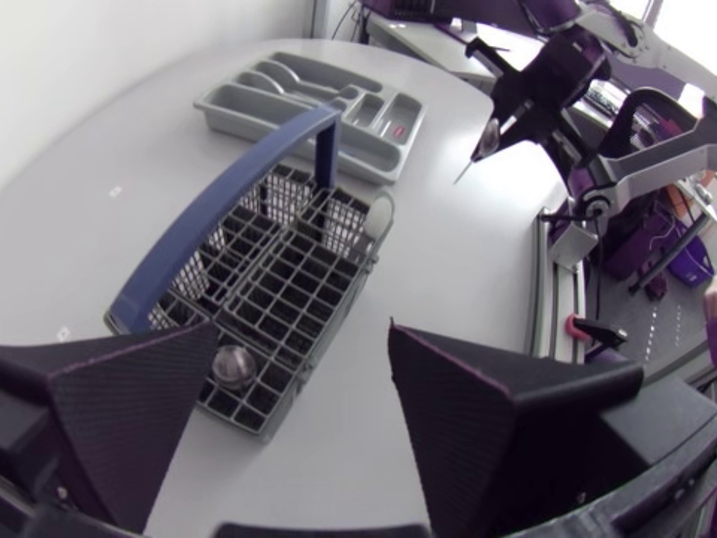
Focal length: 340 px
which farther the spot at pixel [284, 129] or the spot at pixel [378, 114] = spot at pixel [378, 114]
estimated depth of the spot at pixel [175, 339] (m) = 0.08
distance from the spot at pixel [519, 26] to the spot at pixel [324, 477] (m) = 1.73
